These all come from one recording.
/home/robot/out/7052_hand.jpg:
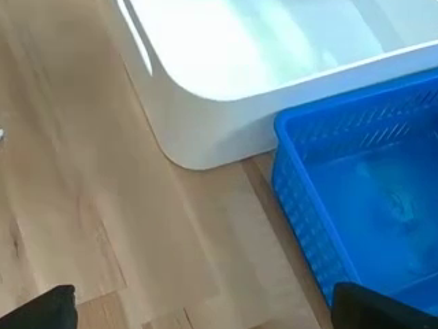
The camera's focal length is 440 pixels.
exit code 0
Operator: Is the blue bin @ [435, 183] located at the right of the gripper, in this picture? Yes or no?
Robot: Yes.
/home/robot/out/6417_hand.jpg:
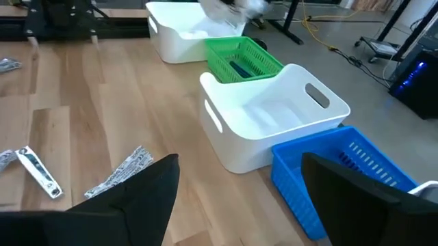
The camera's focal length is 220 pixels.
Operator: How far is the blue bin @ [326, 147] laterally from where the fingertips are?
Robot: 14.1 centimetres right.
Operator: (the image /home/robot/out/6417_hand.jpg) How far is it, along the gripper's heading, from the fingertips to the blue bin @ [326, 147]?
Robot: 19.7 centimetres.
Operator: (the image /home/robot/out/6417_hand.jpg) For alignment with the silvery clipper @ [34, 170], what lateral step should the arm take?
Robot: 22.2 centimetres left.
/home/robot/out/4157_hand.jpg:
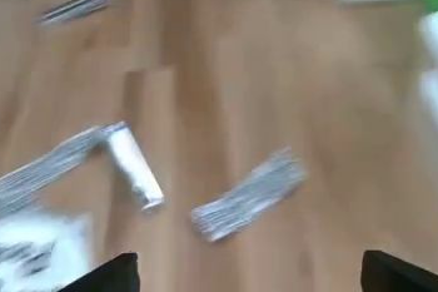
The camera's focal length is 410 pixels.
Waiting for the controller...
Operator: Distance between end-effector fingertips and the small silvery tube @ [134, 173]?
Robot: 19.4 centimetres.
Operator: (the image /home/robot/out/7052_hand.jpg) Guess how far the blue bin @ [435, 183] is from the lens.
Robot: 27.6 centimetres.
